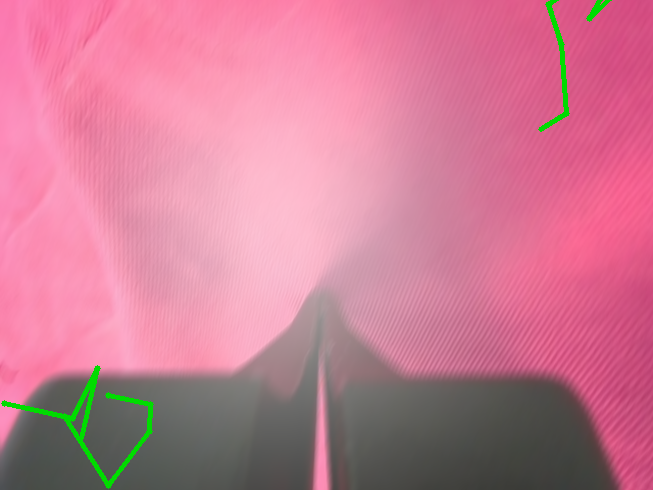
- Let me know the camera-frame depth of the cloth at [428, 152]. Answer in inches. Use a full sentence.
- Along the camera's viewing axis, the cloth at [428, 152] is 4.4 inches out.
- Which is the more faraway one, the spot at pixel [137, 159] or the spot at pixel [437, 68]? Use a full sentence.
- Of the spot at pixel [137, 159] and the spot at pixel [437, 68], the one farther from the camera is the spot at pixel [137, 159].
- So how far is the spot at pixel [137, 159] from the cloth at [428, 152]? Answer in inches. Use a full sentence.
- Between the spot at pixel [137, 159] and the cloth at [428, 152], the distance is 3.6 inches.
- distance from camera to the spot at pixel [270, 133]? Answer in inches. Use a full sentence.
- From where the picture was taken, the spot at pixel [270, 133] is about 4.9 inches away.
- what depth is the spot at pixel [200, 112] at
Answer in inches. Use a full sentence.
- The photo places the spot at pixel [200, 112] at a depth of 4.9 inches.
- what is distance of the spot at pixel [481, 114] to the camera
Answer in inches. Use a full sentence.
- The camera depth at the spot at pixel [481, 114] is 4.1 inches.
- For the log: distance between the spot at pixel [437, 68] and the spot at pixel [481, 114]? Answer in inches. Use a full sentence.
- A straight line from the spot at pixel [437, 68] to the spot at pixel [481, 114] would be 0.7 inches long.
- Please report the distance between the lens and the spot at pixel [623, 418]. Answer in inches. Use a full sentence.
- Relative to the camera, the spot at pixel [623, 418] sits at a depth of 4.4 inches.
